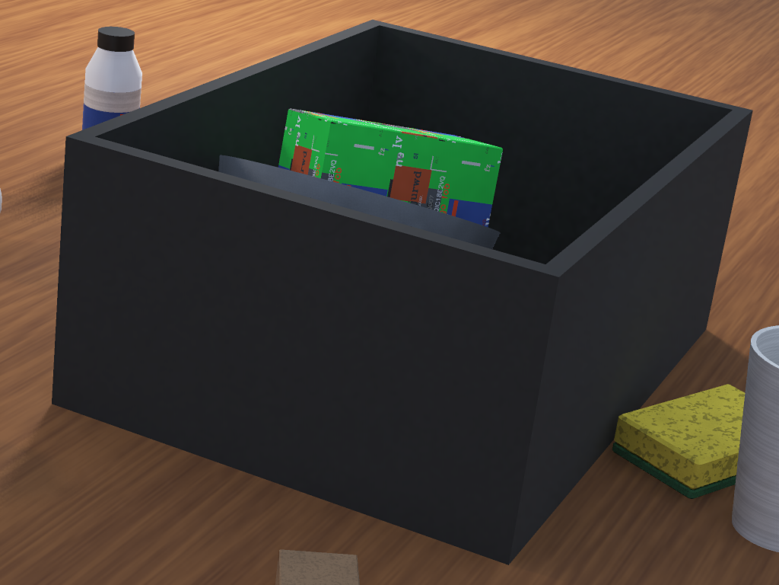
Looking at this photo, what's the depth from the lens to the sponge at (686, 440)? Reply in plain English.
The sponge at (686, 440) sits about 40.9 in away.
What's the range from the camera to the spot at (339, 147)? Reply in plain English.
It's about 40.1 in away.
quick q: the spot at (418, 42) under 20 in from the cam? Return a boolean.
False
